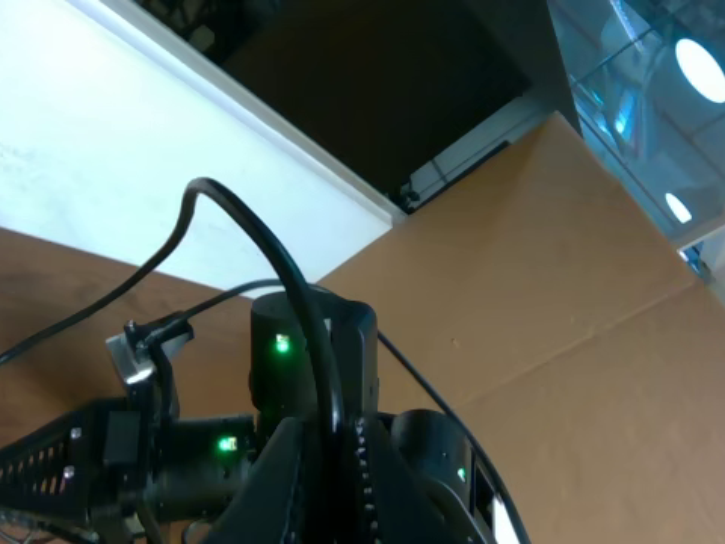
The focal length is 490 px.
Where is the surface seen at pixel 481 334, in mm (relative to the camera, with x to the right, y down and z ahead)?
(228, 121, 966)

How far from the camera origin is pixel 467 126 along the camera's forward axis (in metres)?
1.025

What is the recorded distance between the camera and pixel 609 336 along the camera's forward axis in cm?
86.0

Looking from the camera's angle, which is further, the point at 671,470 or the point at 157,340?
the point at 671,470

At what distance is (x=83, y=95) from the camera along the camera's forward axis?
57.2 cm

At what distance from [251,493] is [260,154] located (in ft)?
2.472

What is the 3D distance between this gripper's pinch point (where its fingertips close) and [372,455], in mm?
20

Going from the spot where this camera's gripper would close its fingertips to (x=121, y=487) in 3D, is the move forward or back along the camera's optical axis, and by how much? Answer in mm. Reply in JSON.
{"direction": "forward", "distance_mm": 138}

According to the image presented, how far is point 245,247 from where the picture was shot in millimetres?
967

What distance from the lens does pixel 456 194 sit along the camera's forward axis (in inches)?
42.11

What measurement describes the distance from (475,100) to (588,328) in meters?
0.498

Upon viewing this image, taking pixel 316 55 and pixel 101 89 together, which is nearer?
pixel 101 89

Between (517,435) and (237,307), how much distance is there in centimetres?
62.5

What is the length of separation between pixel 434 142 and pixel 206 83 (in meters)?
0.547

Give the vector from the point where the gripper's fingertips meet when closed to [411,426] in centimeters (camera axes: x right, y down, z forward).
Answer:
(3.6, 5.9, 20.1)

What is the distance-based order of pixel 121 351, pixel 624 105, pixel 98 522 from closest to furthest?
pixel 98 522
pixel 121 351
pixel 624 105

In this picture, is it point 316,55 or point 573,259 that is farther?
point 316,55

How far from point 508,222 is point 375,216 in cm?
27.2

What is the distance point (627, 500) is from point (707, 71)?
285.9 centimetres

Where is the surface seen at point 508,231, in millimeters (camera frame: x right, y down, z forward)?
(285, -79, 986)

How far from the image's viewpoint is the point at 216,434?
0.271 metres

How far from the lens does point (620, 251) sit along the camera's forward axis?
879mm

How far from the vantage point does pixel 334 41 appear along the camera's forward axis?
1.134 m

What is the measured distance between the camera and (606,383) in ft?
2.774

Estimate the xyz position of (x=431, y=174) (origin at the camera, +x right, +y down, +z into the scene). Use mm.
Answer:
(150, -216, 1098)

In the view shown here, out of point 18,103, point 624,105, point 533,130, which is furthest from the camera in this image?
point 624,105

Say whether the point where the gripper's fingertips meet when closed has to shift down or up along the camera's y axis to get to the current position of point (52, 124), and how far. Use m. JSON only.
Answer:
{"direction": "up", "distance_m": 0.217}
